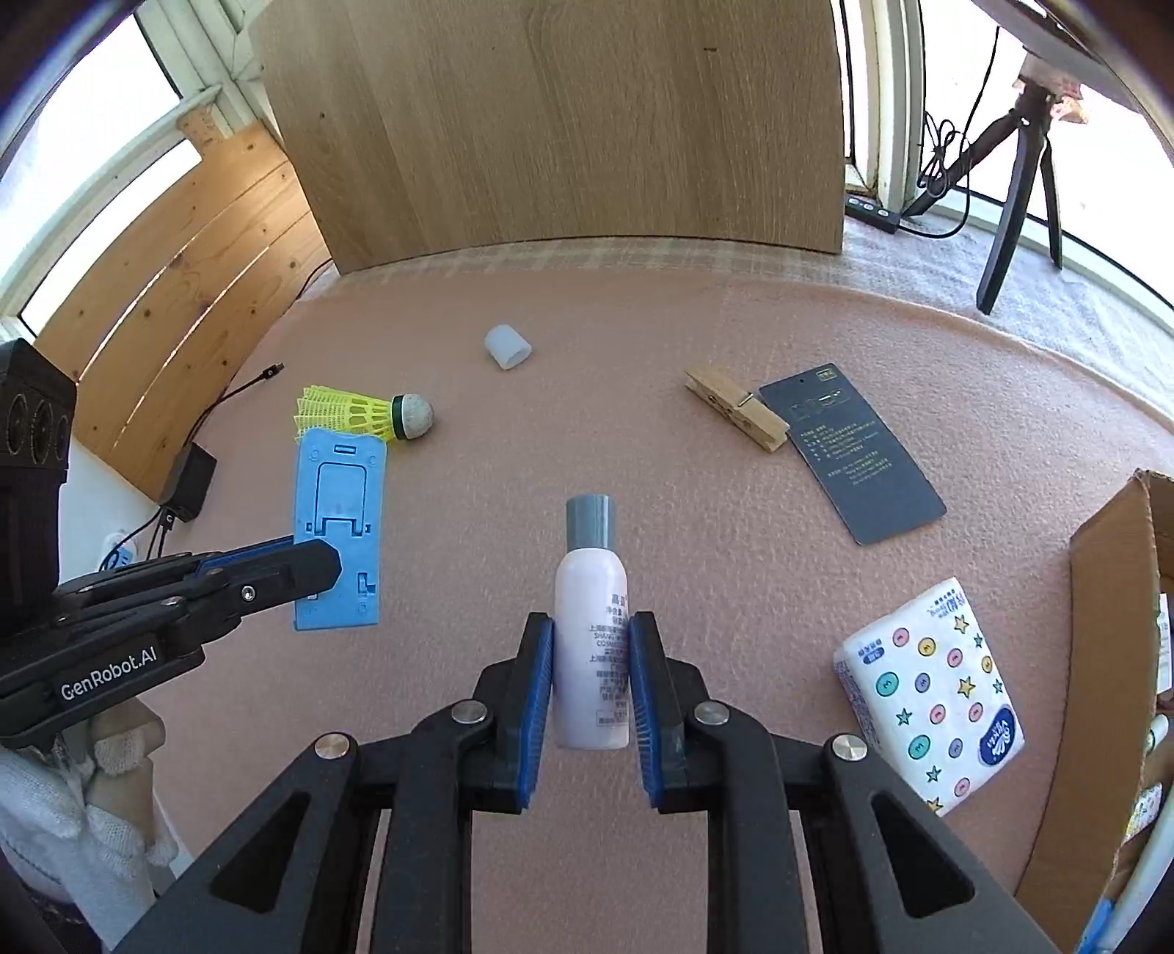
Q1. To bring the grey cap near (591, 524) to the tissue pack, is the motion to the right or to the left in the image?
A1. right

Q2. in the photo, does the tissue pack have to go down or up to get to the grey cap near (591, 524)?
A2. up

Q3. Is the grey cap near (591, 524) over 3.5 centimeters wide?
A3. No

